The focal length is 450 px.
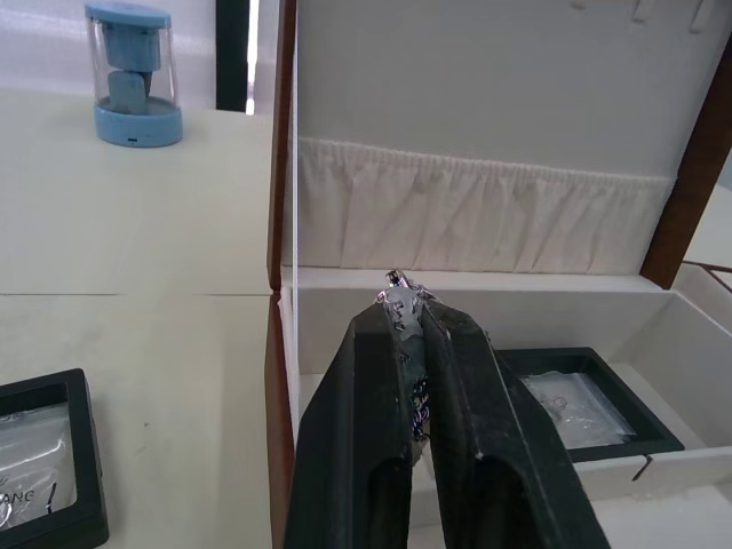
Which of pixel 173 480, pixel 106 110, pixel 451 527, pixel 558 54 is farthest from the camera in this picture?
pixel 106 110

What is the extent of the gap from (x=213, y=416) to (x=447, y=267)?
13.5 centimetres

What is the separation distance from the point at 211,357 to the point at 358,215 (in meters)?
0.104

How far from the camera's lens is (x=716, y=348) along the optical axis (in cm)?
22.6

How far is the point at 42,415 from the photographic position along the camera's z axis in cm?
18.4

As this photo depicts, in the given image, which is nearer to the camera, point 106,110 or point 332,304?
point 332,304

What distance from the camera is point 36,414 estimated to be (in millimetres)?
184

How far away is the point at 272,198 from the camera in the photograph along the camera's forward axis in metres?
0.192

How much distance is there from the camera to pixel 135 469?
17.7 centimetres

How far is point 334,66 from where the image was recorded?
194 millimetres

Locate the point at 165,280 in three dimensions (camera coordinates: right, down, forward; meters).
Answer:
(-0.121, 0.005, 0.275)

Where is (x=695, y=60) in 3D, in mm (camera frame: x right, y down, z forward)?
(169, -108, 228)

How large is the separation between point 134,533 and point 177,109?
1.354ft

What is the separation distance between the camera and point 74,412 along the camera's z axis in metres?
0.175

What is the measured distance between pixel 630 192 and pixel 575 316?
0.076m

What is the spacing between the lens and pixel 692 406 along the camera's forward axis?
0.750 ft

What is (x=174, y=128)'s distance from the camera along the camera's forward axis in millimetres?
458

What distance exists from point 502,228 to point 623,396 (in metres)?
0.103

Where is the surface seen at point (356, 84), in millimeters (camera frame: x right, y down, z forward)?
(-4, -83, 199)

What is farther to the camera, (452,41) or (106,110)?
(106,110)

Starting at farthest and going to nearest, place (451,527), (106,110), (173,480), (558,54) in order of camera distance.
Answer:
(106,110) → (558,54) → (173,480) → (451,527)

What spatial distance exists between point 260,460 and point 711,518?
0.192 meters

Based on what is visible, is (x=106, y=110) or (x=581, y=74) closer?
(x=581, y=74)
